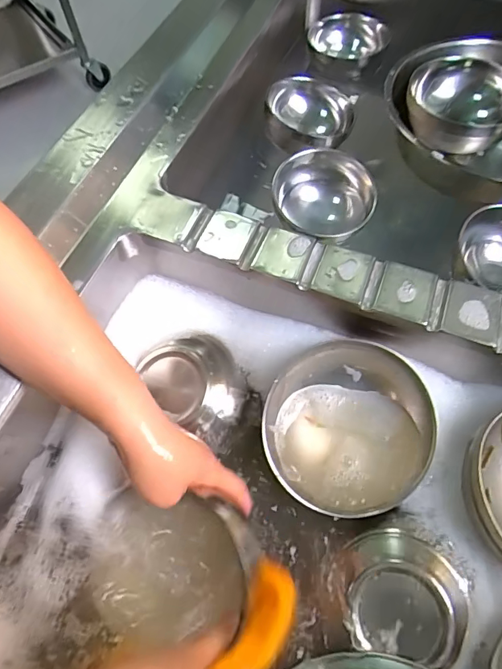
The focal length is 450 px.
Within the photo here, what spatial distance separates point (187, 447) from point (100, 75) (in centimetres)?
154.8

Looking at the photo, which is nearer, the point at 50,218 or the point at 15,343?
the point at 15,343

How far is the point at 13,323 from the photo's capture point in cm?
30.2

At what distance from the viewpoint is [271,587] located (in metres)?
0.378

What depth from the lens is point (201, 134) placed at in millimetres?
586

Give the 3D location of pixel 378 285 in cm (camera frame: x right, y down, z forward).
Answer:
(10.6, -4.1, 36.9)

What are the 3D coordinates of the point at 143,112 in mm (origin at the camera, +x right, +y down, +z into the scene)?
(-108, -224, 445)

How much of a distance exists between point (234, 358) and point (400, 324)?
0.539ft

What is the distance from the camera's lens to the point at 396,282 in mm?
368

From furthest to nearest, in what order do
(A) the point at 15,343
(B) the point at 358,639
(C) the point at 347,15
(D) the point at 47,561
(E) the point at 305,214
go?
(C) the point at 347,15 > (E) the point at 305,214 > (D) the point at 47,561 > (B) the point at 358,639 > (A) the point at 15,343

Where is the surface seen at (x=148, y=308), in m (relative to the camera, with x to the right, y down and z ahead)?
(-0.104, -0.027, 0.460)

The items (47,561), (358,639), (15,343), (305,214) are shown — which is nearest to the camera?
(15,343)

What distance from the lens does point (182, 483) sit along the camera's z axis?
0.355m

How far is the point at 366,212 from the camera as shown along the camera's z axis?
506 mm

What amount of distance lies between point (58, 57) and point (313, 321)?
170.3 centimetres

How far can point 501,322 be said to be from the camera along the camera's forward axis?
0.355 meters

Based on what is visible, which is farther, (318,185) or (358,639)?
(318,185)

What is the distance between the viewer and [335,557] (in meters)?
0.380

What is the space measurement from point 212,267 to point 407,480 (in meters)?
0.255

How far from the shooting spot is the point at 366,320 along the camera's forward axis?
392 millimetres

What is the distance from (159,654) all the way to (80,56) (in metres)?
1.719

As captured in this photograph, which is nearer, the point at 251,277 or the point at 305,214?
the point at 251,277

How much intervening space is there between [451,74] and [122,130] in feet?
1.446
